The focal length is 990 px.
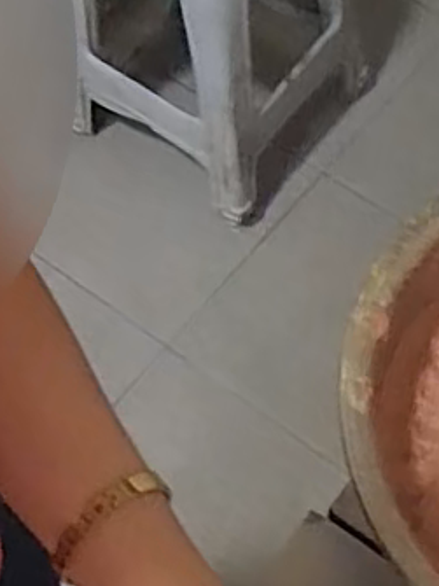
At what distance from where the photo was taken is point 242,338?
147.3 centimetres

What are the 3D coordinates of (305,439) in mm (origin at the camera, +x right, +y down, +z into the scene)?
(121, 207, 1376)

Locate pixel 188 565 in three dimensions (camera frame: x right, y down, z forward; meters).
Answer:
(-0.012, 0.103, 0.366)

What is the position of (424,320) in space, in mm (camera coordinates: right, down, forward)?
(111, 15, 533)

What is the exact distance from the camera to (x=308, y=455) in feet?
4.48

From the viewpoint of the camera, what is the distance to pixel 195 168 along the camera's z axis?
5.232ft

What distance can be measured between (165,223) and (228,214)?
124 mm

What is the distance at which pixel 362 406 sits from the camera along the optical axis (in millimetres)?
454

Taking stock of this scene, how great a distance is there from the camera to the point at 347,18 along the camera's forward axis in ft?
5.09

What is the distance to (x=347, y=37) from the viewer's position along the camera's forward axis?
1561 millimetres

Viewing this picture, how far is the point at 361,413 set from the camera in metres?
0.45

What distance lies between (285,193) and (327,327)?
24.8 cm

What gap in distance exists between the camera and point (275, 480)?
1.37 m

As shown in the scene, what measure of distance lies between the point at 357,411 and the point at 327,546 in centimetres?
12.7

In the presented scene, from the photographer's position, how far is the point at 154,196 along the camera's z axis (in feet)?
5.31
